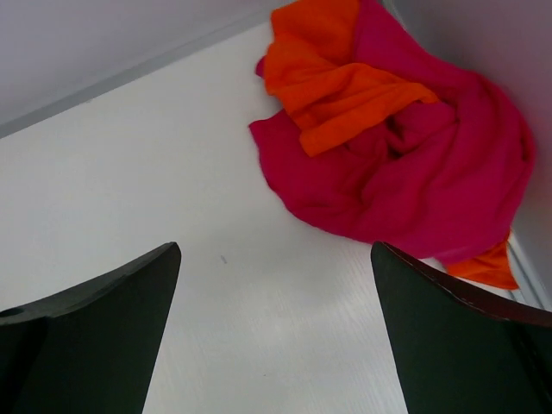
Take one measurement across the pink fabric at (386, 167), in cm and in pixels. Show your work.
True span ≈ 22.1 cm
Endpoints: (340, 233), (457, 68)
Apparent span = √((457 − 340)² + (233 − 68)²) = 202 px
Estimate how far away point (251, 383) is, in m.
0.391
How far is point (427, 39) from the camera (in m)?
0.435
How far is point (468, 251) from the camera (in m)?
0.334
